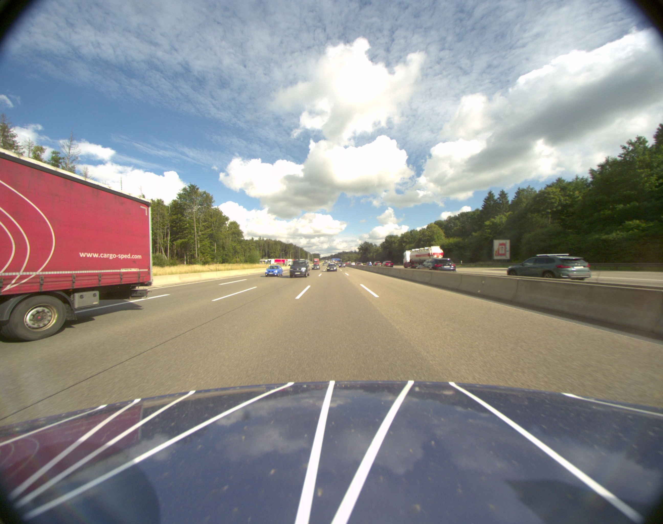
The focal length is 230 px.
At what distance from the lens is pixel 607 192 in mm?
34503

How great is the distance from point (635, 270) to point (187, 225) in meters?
92.1

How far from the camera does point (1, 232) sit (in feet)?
15.0

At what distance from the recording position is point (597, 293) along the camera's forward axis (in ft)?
18.2

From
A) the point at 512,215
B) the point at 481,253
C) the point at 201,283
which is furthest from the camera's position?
the point at 481,253

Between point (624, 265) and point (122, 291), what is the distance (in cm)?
3992

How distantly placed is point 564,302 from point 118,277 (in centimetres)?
1279

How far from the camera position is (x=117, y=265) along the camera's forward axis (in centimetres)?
699

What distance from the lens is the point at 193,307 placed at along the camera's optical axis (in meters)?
9.39

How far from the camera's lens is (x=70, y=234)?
18.8ft

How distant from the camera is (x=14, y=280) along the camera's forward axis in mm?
4691

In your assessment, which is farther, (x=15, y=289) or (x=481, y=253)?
(x=481, y=253)

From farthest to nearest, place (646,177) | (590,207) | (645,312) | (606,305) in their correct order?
(590,207), (646,177), (606,305), (645,312)

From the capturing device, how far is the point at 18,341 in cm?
558

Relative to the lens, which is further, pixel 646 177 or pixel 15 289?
pixel 646 177

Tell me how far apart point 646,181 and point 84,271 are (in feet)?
170

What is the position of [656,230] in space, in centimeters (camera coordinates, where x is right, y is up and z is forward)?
(3512, 371, 2523)

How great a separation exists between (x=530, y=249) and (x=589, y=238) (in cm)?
1012

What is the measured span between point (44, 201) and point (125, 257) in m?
2.35

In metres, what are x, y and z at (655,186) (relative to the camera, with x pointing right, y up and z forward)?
(43.19, 10.38, 31.15)

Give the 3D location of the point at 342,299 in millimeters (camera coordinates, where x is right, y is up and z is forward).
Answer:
(448, -1544, 10242)

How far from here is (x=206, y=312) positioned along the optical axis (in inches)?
334

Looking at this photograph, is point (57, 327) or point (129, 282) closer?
point (57, 327)
